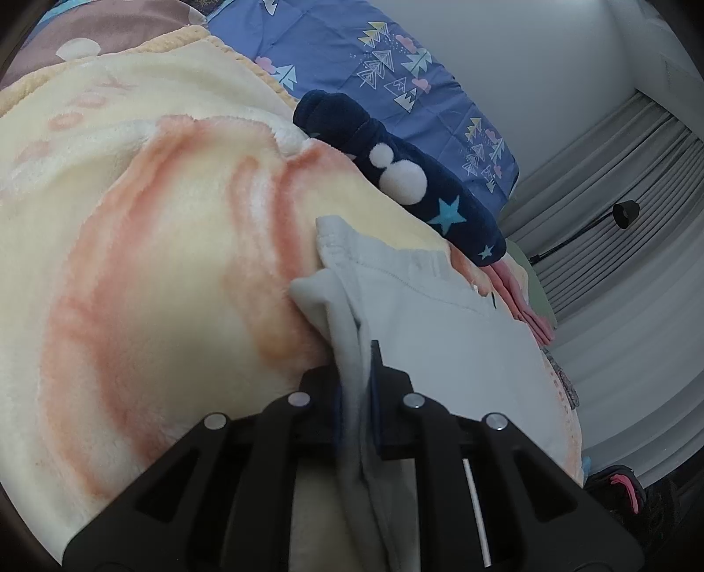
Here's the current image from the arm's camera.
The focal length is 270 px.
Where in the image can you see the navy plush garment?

(396, 176)

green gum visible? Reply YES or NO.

NO

